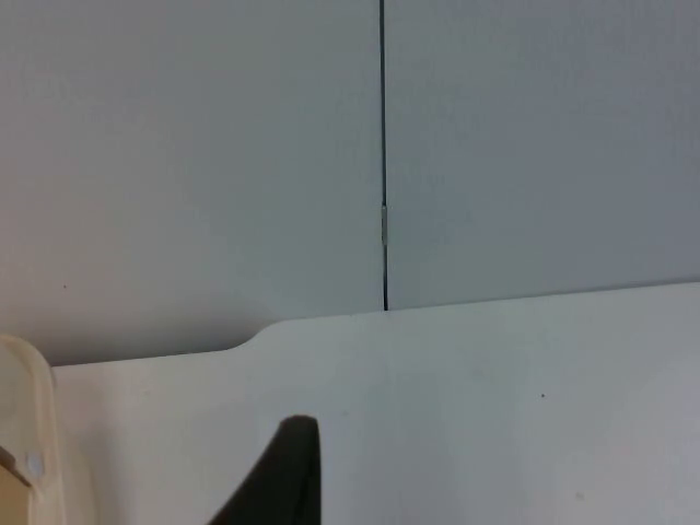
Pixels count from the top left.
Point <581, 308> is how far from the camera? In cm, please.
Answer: 67.9
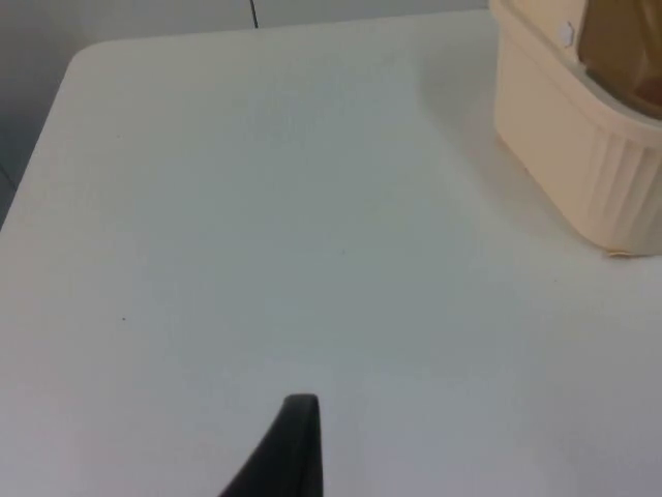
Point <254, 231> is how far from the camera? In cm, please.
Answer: 53.2
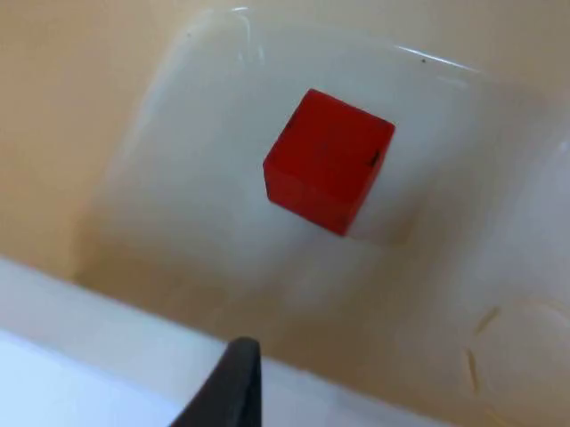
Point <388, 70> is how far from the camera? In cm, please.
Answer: 33.9
